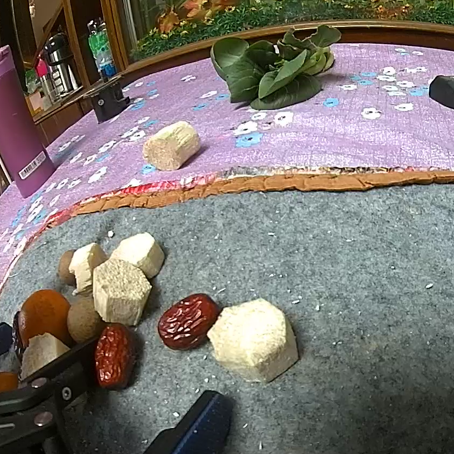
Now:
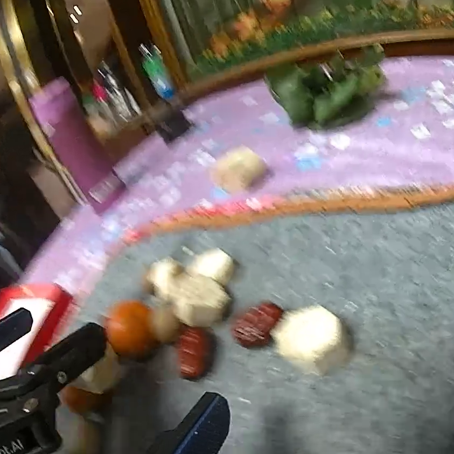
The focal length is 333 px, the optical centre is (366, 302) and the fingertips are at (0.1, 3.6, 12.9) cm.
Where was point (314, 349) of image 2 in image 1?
[256, 352]
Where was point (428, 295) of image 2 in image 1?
[387, 287]
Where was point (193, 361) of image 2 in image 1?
[111, 365]
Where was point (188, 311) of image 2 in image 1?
[107, 305]
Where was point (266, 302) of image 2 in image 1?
[198, 295]
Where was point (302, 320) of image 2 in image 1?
[241, 317]
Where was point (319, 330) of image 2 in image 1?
[262, 329]
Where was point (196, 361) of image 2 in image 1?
[115, 365]
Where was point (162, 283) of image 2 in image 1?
[83, 272]
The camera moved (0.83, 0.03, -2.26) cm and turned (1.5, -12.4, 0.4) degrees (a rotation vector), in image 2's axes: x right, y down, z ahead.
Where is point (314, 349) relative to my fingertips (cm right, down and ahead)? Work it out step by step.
Match in image 1: (256, 352)
Lens distortion: too large to triangulate
Depth by eye: about 12.5 cm
Right of the camera = (x - centre x) * depth / focal length = (314 - 366) * 12.5 / 333 = -2.0 cm
Down from the camera = (y - centre y) * depth / focal length = (349 - 302) * 12.5 / 333 = 1.8 cm
From the fingertips = (right, down, depth) - fingertips = (-2.0, 1.8, 12.5) - (0.1, 3.6, 12.9) = (-2.1, -1.8, -0.4) cm
Between the fingers? no
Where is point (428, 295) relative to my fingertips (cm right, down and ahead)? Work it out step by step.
Match in image 1: (387, 287)
Lens distortion: small
With the camera's turn undone = (387, 287) rotated by (-1.5, 12.4, -0.4) degrees = (461, 295)
Shift in x = 461 - 428 = 33 px
Pixels from centre = 461 - 366 = 95 px
Depth = (focal length * move right - pixels from centre * move ahead) / shift = (333 * 0.83 - 95 * (-2.26)) / 33 = (276.39 - (-214.7)) / 33 = 491.09 / 33 = 14.9 cm
Right of the camera = (x - centre x) * depth / focal length = (428 - 366) * 14.9 / 333 = 2.8 cm
Down from the camera = (y - centre y) * depth / focal length = (295 - 302) * 14.9 / 333 = -0.3 cm
From the fingertips = (right, down, depth) - fingertips = (2.8, -0.3, 14.9) - (0.1, 3.6, 12.9) = (2.7, -3.9, 2.0) cm
Between the fingers? no
